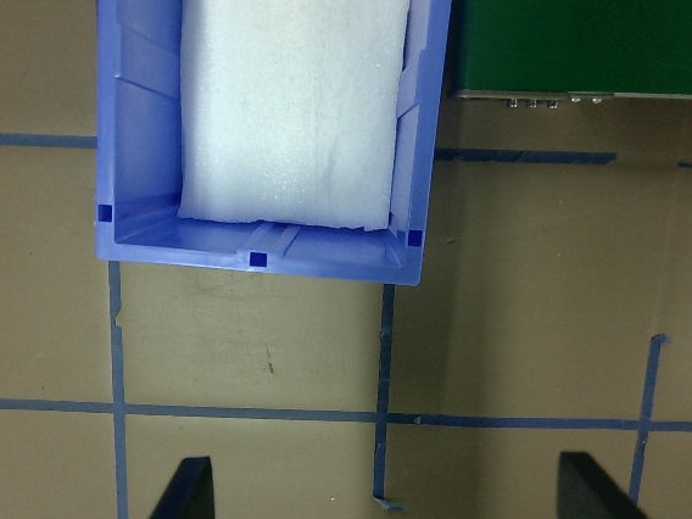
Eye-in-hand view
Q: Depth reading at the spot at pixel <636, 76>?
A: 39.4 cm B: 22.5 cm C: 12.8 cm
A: A
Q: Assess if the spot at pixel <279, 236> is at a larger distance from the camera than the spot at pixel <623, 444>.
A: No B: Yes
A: A
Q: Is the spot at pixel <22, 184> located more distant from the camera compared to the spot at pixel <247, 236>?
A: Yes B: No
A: A
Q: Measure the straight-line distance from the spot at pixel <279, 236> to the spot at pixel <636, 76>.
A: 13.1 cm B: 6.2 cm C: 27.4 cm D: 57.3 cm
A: C
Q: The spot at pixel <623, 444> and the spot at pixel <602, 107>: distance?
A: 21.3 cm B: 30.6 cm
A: B
